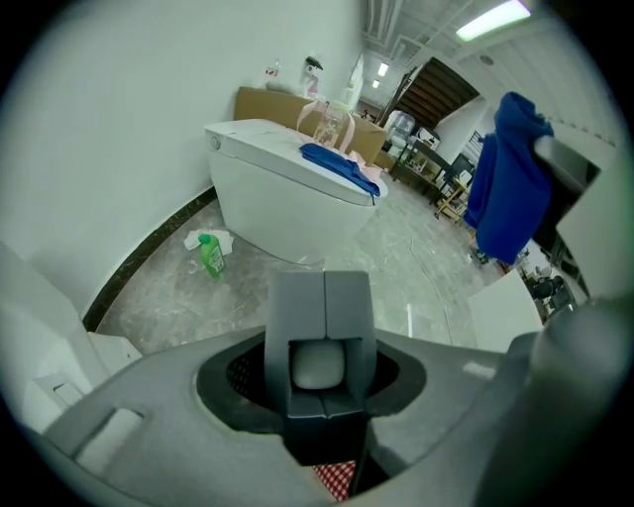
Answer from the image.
### Depth reading at pixel x=377, y=244? Tell me briefly.
110.7 cm, roughly.

### Check whether pixel x=179, y=221 lies at a greater depth than pixel x=195, y=336. Reply YES or NO.
YES

### How much distance separates the camera from pixel x=268, y=263? Tell me briefly.
That's 73.0 cm.

### What's the z-distance of pixel x=272, y=267 from the camera? Tell me briefly.
Roughly 72.6 cm from the viewpoint.

### How far would I have to move to get from pixel x=342, y=158 to pixel x=195, y=336 in a straight line? Tell me briefly.
84.4 cm

### Q: distance between pixel x=415, y=183 and pixel x=179, y=221? Tell me briefly.
Around 389.8 cm, point to point.

### What's the range from the camera to pixel x=342, y=158? Tell me briefly.
Around 46.4 cm.

### Does the gap between the lens and pixel x=415, y=183 exceed 700 cm? Reply YES or NO.
NO

